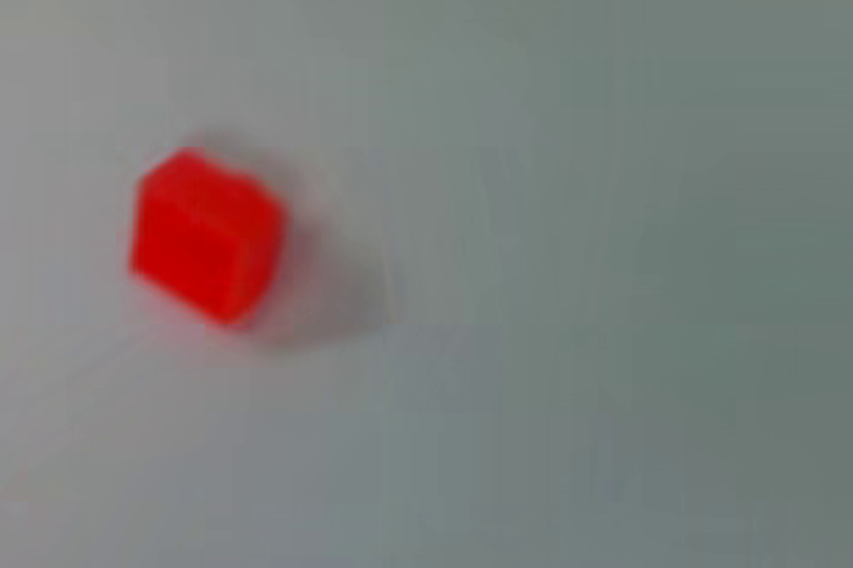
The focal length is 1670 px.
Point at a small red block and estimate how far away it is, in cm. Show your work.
Location: (211, 225)
Edge pixels: (138, 200), (276, 272)
Span in pixels = sqrt((276 - 138)^2 + (272 - 200)^2) = 156 px
Physical span ≈ 2.0 cm
Depth = focal length * physical span / span in pixels = 1670 * 2.0 / 156 = 21.4 cm
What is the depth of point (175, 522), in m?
0.218
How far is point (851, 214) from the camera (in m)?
0.224
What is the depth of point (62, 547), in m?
0.218
